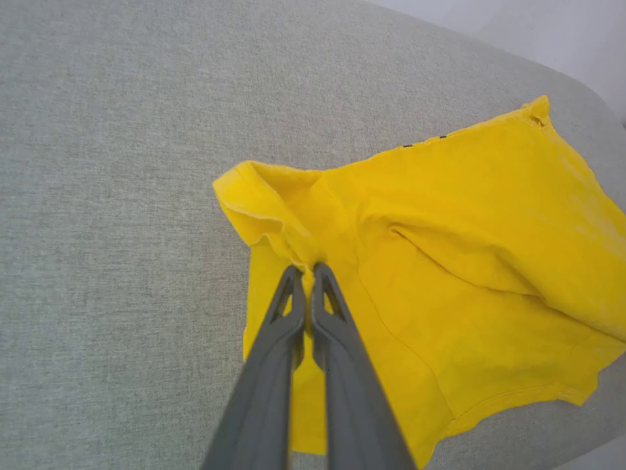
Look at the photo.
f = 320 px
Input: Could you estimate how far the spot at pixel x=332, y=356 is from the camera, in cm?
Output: 7.1
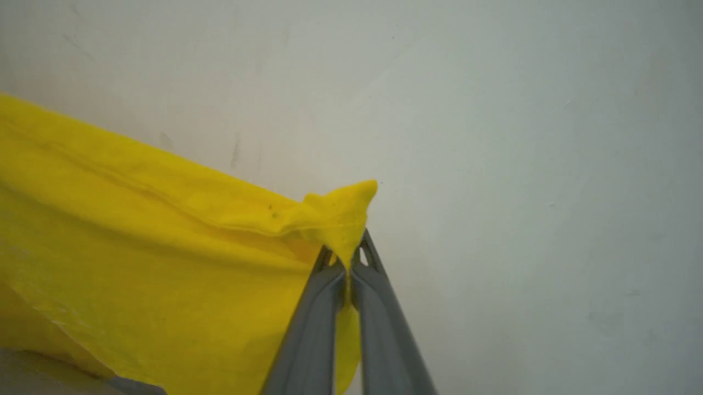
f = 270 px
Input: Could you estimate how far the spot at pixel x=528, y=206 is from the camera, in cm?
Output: 22.3
